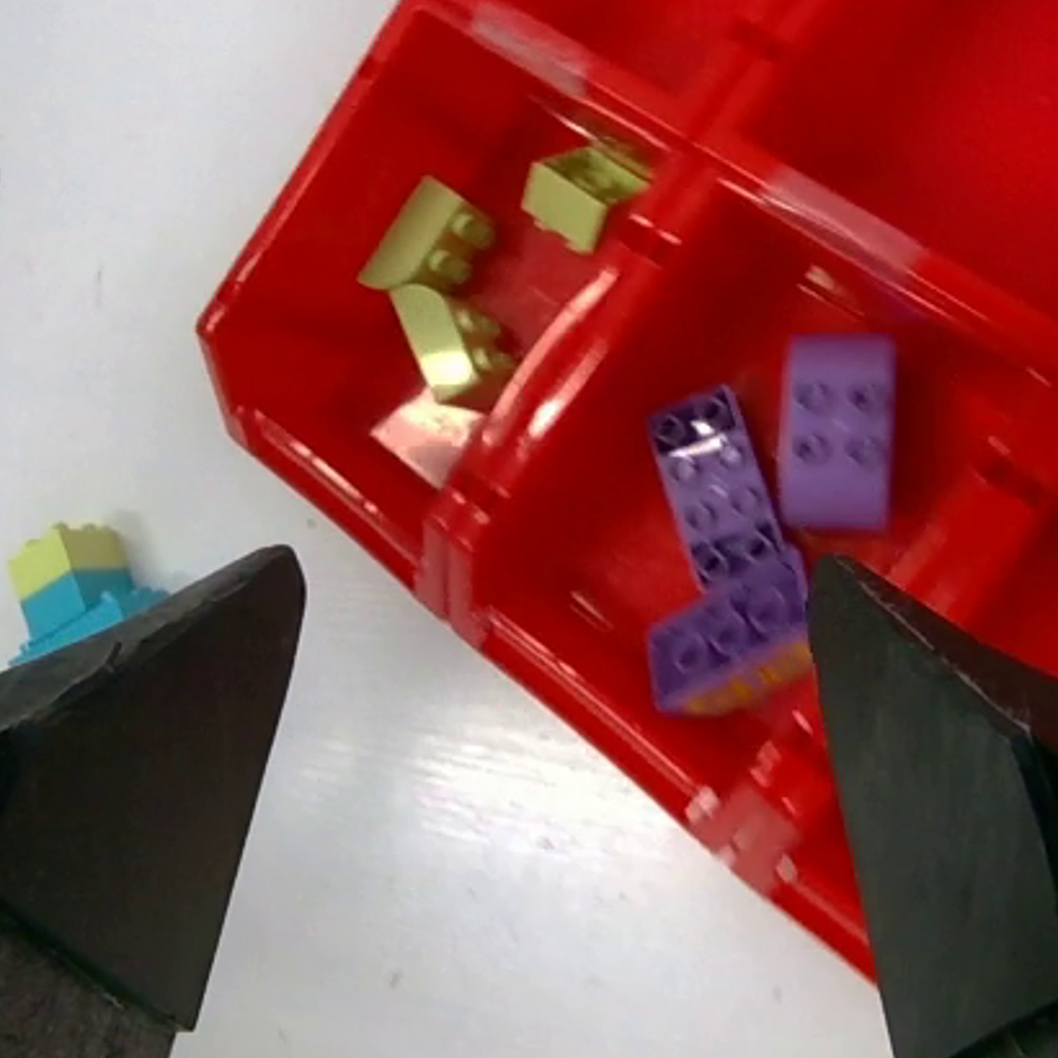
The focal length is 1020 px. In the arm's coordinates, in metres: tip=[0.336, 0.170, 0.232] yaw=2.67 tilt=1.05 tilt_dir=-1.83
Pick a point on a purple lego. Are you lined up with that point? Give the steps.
Purple lego: at (837, 390)
Going straight down, the gripper lands at: (784, 586)
Error right in the picture ≈ 0.020 m
Error up in the picture ≈ 0.060 m
Picture right, in the arm's axes = (cos(yaw), sin(yaw)) = (cos(2.67), sin(2.67)) = (-0.891, 0.454)
Picture up, in the arm's axes = (-sin(yaw), cos(yaw)) = (-0.454, -0.891)
Move = error right × picture right + error up × picture up = 0.020 × (-0.891, 0.454) + 0.060 × (-0.454, -0.891) = (-0.045, -0.044) m
Goal = tip + move = (0.336, 0.170) + (-0.045, -0.044) = (0.291, 0.126) m
Length of the move = √((-0.045)² + (-0.044)²) = 0.063 m
Lined up (within 0.02 m)? 0.063 ≥ 0.02, so no
